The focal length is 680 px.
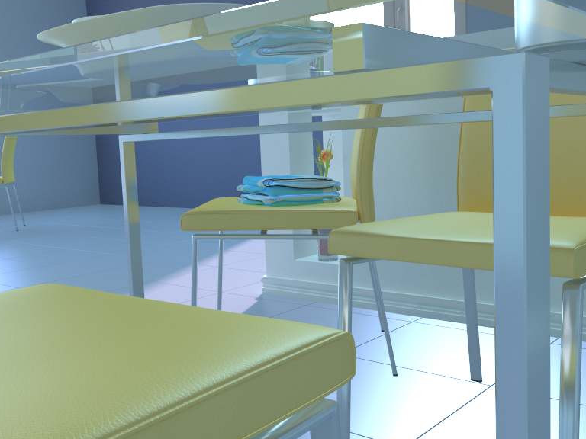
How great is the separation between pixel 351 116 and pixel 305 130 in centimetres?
92

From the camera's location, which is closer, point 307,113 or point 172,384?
point 172,384

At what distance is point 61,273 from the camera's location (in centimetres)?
295

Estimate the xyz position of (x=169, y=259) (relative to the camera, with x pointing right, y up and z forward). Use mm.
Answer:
(-583, -189, 3194)

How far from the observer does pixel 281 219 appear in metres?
1.46

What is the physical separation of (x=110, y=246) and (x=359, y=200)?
2.53 m

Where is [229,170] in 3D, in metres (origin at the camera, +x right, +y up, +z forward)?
(-0.52, 0.40, 5.53)

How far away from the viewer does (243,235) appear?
4.83 ft

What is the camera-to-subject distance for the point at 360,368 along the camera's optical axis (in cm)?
155

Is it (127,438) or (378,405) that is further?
(378,405)

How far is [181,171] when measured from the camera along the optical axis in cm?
591

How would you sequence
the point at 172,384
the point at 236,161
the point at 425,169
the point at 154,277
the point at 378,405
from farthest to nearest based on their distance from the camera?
the point at 236,161
the point at 154,277
the point at 425,169
the point at 378,405
the point at 172,384

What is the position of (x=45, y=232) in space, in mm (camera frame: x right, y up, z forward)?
(-1651, -89, 4495)

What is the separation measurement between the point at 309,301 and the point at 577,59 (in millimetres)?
1711

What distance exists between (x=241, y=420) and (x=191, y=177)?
5519 mm

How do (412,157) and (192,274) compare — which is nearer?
(192,274)

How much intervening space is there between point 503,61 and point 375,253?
28.5 inches

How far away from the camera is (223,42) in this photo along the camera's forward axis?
0.39 metres

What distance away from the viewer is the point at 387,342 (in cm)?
148

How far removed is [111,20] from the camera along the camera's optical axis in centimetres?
47

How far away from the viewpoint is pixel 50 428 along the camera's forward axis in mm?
345

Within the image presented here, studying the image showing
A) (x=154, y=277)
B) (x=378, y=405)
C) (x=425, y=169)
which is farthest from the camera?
(x=154, y=277)

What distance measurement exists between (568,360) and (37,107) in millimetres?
749
